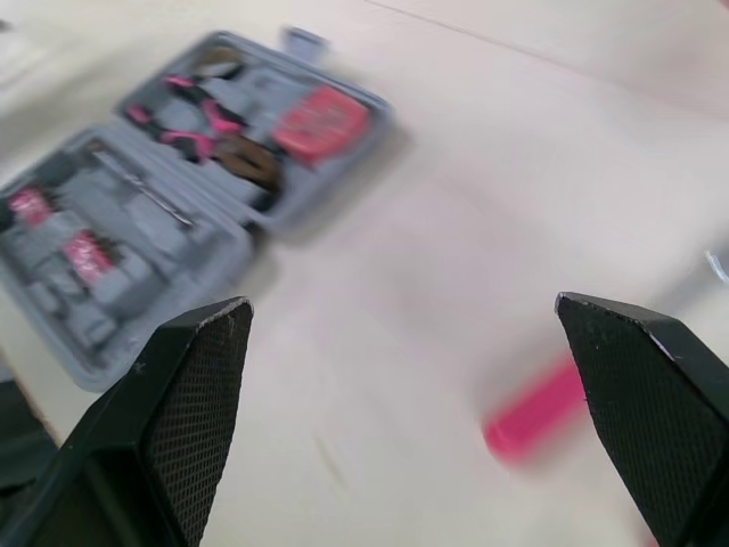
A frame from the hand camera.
Operator: How long would a straight line from the spot at pixel x=277, y=253 to the spot at pixel x=221, y=222 be?
A: 6.2 cm
B: 3.8 cm
Robot: B: 3.8 cm
Operator: Based on this photo, what's the distance between the spot at pixel x=272, y=88 and the spot at pixel x=26, y=334?
A: 96.4 cm
B: 47.8 cm
C: 11.7 cm
D: 23.7 cm
Robot: D: 23.7 cm
Operator: Tell me the distance between the camera and the spot at pixel x=277, y=253.
A: 26.8 cm
B: 51.9 cm
C: 13.9 cm
D: 100.2 cm
Robot: A: 26.8 cm
Operator: What distance is there between the spot at pixel x=373, y=433 and the spot at pixel x=630, y=359?
A: 7.9 cm
B: 15.4 cm
Robot: B: 15.4 cm
Operator: In this picture, how far from the camera is the spot at pixel x=221, y=222?
A: 26.8 cm
B: 12.7 cm
Robot: A: 26.8 cm
Operator: Which is nearer in depth, the spot at pixel x=272, y=88 or the spot at pixel x=373, y=433?
A: the spot at pixel x=272, y=88
B: the spot at pixel x=373, y=433
Robot: B: the spot at pixel x=373, y=433
